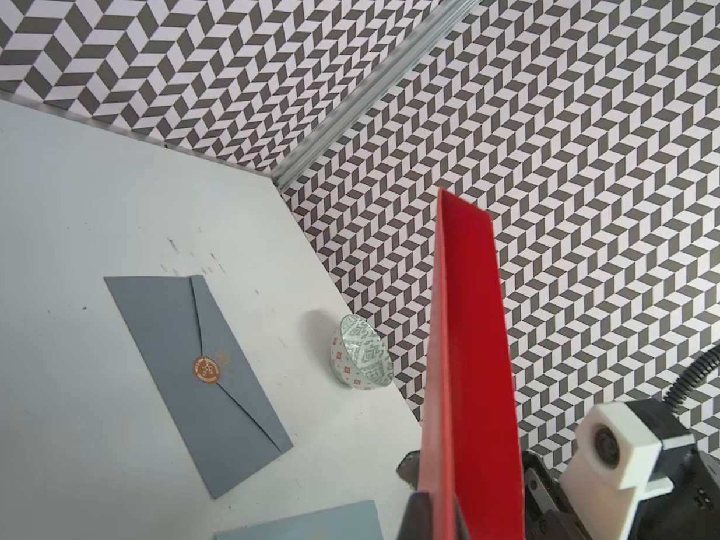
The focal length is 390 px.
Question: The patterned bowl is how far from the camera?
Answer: I'd estimate 62.3 cm.

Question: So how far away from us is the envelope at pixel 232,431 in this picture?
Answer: The depth is 40.2 cm.

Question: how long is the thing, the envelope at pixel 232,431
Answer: About 22.5 cm.

